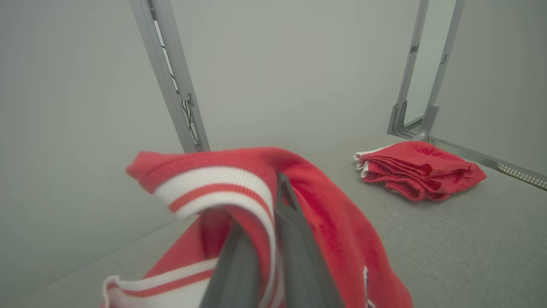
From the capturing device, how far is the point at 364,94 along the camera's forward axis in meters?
0.877

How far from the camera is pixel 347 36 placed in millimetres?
691

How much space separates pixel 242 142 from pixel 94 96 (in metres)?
0.372

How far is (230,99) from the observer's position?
576 mm

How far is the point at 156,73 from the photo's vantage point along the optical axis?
1.492 feet

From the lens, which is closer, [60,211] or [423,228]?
[423,228]

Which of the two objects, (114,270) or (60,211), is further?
(60,211)

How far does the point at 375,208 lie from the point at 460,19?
979 mm

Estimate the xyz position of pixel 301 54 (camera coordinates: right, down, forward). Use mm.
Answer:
(88, -327, 629)

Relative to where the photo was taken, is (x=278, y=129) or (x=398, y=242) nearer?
(x=398, y=242)

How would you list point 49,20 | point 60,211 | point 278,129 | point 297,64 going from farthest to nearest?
point 278,129
point 297,64
point 60,211
point 49,20

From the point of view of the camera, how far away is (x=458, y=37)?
80.7 centimetres

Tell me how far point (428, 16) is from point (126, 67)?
1148mm

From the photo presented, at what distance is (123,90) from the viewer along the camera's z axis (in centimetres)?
43.4

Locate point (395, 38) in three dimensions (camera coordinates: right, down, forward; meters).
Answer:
(0.494, -0.505, 0.825)

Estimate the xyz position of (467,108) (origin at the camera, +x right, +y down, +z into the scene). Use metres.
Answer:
(0.837, -0.238, 0.871)

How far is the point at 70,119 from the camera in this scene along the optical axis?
0.403 m

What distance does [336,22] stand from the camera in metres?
0.644

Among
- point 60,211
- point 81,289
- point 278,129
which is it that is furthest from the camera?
point 278,129

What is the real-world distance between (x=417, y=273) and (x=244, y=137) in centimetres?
53.5

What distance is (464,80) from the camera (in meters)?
0.843

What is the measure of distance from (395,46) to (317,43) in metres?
0.441

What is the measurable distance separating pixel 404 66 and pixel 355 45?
0.381 m
